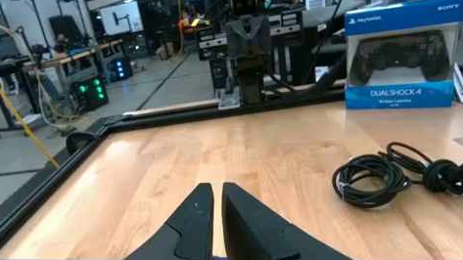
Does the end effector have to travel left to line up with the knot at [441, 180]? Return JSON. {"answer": false}
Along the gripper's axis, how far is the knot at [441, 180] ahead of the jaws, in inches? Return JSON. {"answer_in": 8.4}
